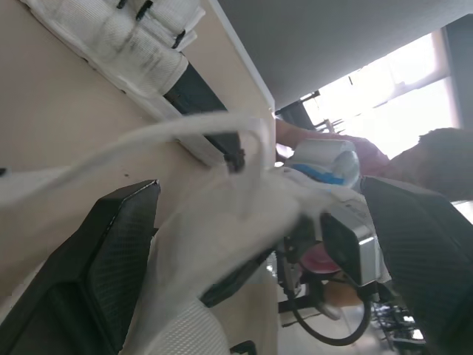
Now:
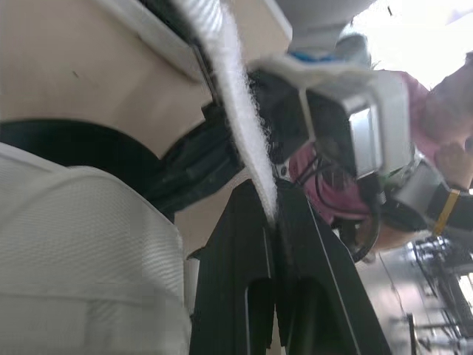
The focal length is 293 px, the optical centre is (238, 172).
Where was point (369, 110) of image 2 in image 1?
[372, 238]
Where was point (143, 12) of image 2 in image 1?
[177, 116]
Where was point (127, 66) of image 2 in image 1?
[160, 160]
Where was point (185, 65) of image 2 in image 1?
[202, 155]
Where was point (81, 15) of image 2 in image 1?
[129, 118]
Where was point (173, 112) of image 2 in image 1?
[193, 199]
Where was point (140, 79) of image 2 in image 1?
[169, 171]
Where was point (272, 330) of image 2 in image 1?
on the gripper
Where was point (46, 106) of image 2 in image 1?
hidden
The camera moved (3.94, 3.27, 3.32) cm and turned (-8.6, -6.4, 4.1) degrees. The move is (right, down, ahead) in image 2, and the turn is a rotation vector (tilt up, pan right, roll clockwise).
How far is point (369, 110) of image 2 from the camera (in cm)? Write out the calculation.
Same point in image 1: (372, 238)
Lens distortion: small
Without the rotation = (372, 238) rotated by (8.6, 6.4, -4.1) degrees = (414, 184)
Shift in y = 184 - 110 = 74 px
Pixels from centre = 184 - 172 = 12 px
Depth = (focal length * move down - pixels from centre * move ahead) / shift = (293 * 3.27 - 12 * 3.32) / 74 = (958.11 - 39.84) / 74 = 918.27 / 74 = 12.4 cm
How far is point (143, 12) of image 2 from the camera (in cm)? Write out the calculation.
Same point in image 1: (177, 116)
Lens distortion: small
Without the rotation = (177, 116) rotated by (8.6, 6.4, -4.1) degrees = (203, 74)
Shift in y = 74 - 12 = 62 px
Pixels from centre = 74 - 172 = -98 px
Depth = (focal length * move down - pixels from centre * move ahead) / shift = (293 * 3.27 - (-98) * 3.32) / 62 = (958.11 - (-325.36)) / 62 = 1283.47 / 62 = 20.7 cm
